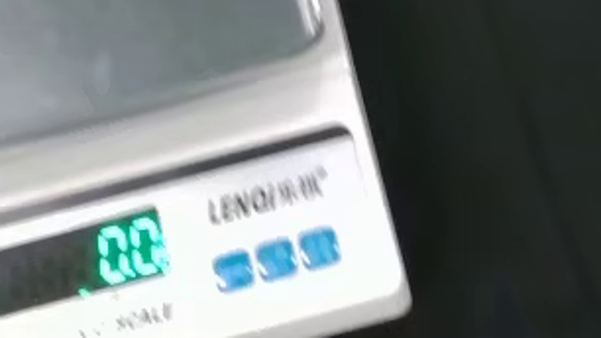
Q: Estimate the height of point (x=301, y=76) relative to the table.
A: It's 5.4 cm up.
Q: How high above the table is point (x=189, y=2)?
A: It's 6.7 cm up.
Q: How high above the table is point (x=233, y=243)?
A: Its height is 3.4 cm.
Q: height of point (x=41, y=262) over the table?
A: It's 3.7 cm up.
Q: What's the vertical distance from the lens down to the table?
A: The camera is at 39.6 cm.
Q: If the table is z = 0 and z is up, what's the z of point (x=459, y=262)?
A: Its height is 0.0 cm.
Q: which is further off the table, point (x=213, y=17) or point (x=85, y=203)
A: It's point (x=213, y=17).
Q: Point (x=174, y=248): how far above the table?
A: Its height is 3.6 cm.
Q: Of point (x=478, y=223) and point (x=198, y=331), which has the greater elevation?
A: It's point (x=198, y=331).
